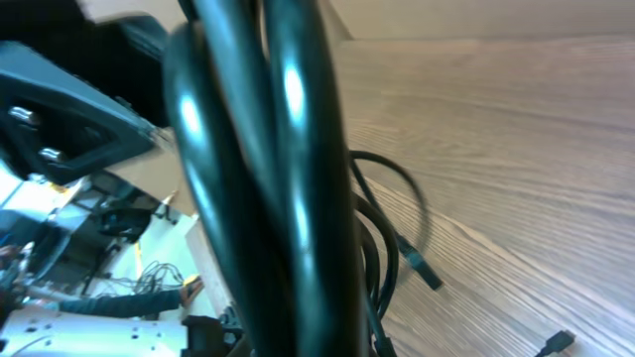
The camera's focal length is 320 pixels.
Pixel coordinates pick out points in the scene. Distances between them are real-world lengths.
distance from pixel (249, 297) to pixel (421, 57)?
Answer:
About 80.4 cm, straight-line.
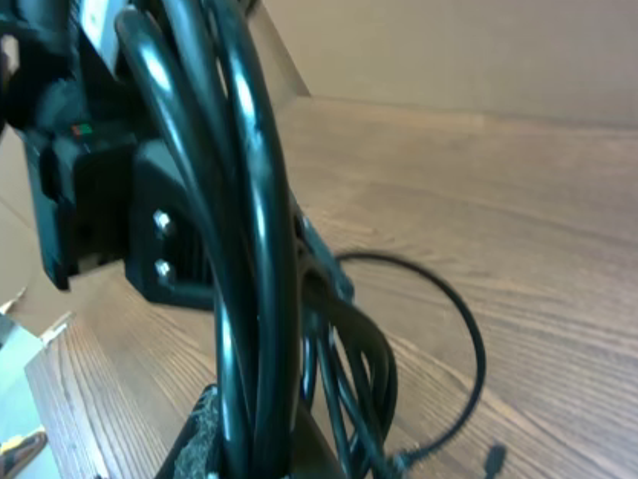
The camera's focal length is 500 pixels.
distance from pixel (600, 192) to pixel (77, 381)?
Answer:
About 80.5 cm, straight-line.
